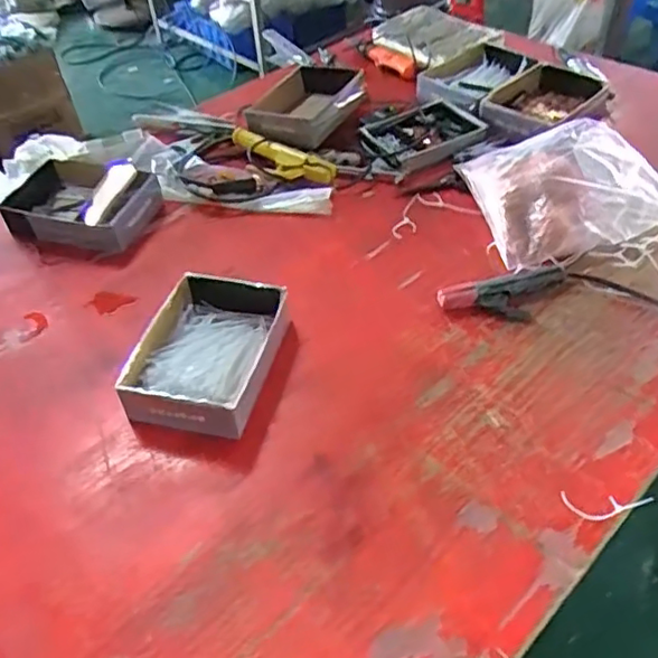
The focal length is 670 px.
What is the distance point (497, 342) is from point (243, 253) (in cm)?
46.6

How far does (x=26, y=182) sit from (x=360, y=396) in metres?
0.826

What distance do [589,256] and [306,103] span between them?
29.12 inches

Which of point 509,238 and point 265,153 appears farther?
point 265,153

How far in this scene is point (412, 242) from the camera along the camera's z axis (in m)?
1.201

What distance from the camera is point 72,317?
108.6 cm

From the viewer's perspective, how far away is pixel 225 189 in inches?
50.47

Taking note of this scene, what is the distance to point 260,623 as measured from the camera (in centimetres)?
73.4

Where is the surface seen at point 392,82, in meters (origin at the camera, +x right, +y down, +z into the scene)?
(0.155, -0.604, 1.635)

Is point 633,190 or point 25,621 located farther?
point 633,190

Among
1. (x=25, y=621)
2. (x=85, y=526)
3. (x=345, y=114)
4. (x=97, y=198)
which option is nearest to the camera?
(x=25, y=621)

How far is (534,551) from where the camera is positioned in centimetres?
76.9

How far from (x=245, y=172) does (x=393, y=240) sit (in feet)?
1.097

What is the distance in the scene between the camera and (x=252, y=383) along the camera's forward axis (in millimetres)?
927

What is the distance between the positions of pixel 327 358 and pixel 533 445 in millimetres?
324

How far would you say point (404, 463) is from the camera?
2.850 ft

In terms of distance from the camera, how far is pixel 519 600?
72.5 cm

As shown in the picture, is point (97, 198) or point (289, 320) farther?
point (97, 198)

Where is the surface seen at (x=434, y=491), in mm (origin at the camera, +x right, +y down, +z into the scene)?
(132, 203, 835)

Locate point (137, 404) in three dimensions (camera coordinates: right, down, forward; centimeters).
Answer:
(-26.1, 10.3, 90.7)

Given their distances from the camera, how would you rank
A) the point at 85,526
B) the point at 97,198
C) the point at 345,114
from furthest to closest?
the point at 345,114 > the point at 97,198 > the point at 85,526

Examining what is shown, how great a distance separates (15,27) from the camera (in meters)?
2.046

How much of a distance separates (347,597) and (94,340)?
57.4 cm
